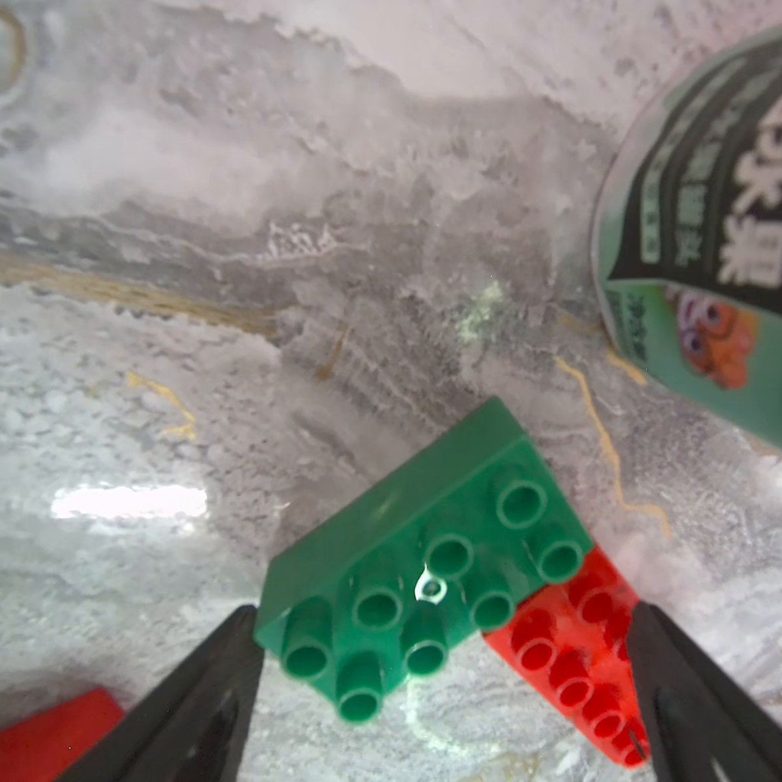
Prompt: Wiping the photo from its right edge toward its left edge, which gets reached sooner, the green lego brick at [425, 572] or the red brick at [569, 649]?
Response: The red brick

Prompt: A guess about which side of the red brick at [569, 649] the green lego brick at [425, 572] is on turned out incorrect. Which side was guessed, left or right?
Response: Right

